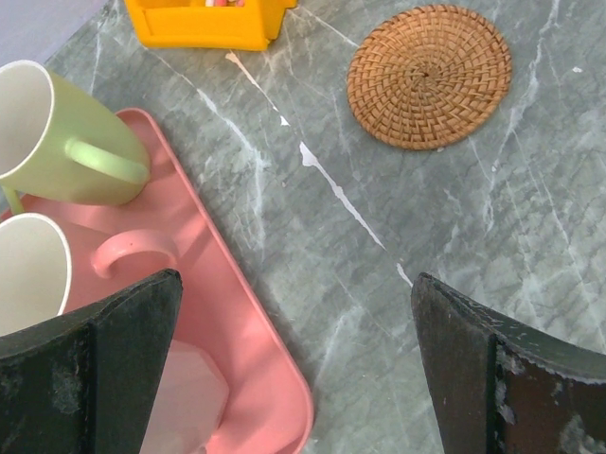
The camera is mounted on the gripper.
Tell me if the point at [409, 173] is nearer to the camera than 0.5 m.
Yes.
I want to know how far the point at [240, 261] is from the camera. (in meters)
0.297
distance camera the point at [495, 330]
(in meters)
0.089
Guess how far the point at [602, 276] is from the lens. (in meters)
0.218
